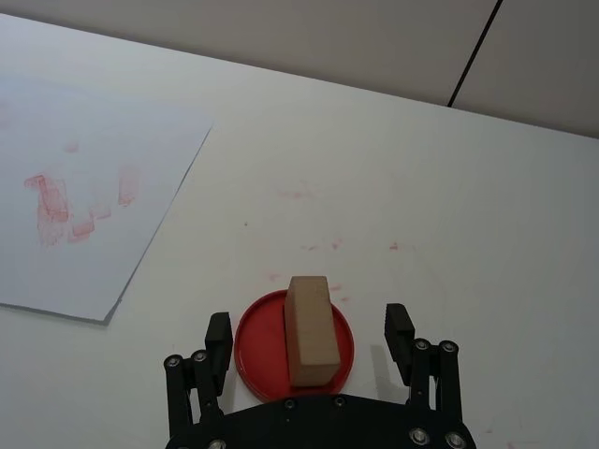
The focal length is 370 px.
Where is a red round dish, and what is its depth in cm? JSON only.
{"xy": [255, 348], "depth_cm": 20.8}
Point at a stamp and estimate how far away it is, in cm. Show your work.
Position in the image: (309, 329)
Endpoints: (305, 276), (316, 385)
Apparent span = √((316 − 305)² + (385 − 276)²) = 110 px
Real span ≈ 5.7 cm
Distance = focal length × real span / apparent span = 370 × 5.7 / 110 = 19.2 cm
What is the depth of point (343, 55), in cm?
40.8
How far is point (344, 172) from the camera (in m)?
0.317
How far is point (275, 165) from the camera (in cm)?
31.0
